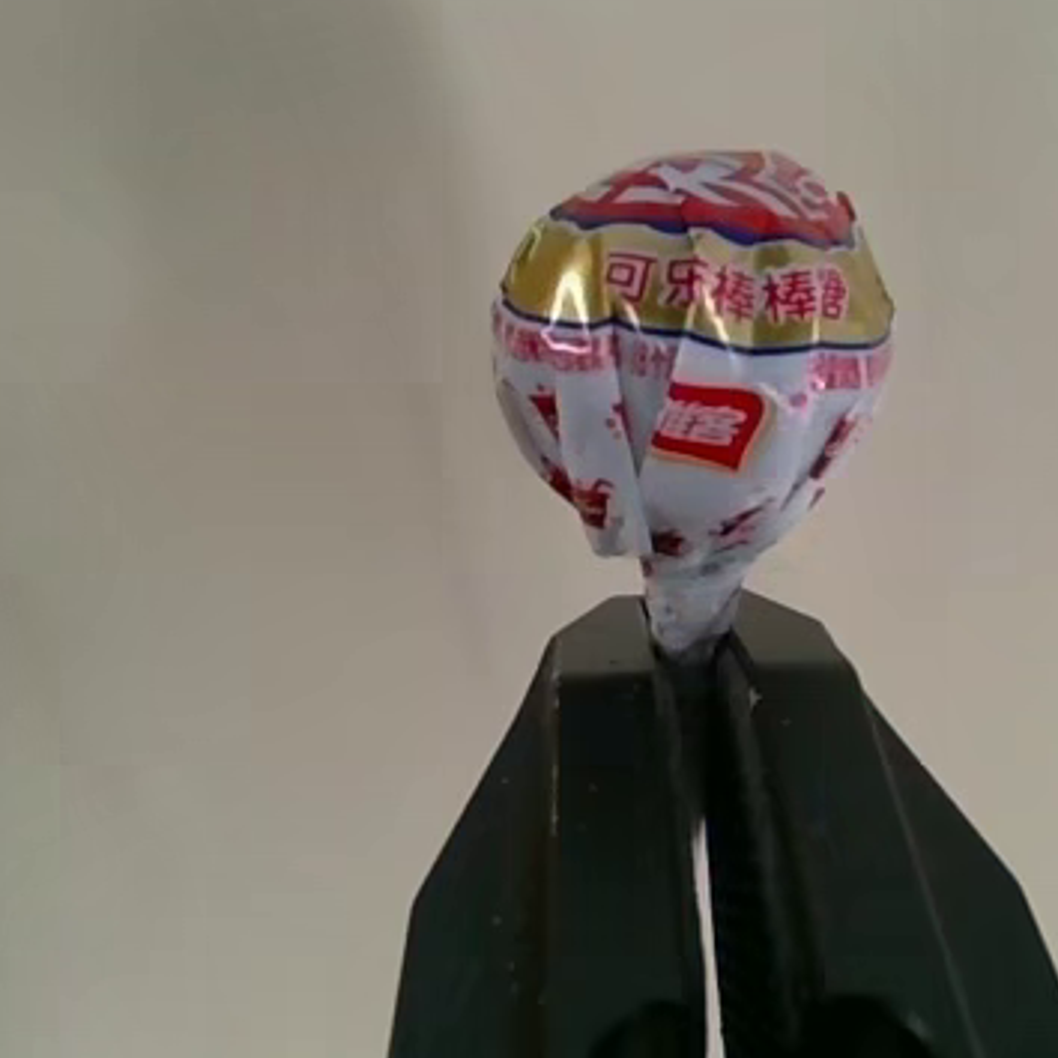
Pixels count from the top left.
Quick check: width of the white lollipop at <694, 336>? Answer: About 2.7 cm
